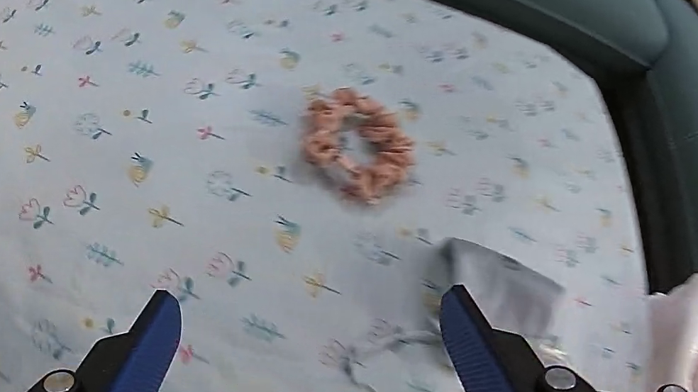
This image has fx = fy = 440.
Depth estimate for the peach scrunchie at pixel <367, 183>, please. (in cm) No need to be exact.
About 27 cm from the camera.
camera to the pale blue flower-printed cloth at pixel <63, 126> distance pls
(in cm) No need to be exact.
Estimated at 26 cm.
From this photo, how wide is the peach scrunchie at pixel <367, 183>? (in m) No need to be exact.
Probably around 0.08 m.
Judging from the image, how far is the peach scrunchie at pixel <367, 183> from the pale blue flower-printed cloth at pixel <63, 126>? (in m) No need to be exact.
Close to 0.20 m.
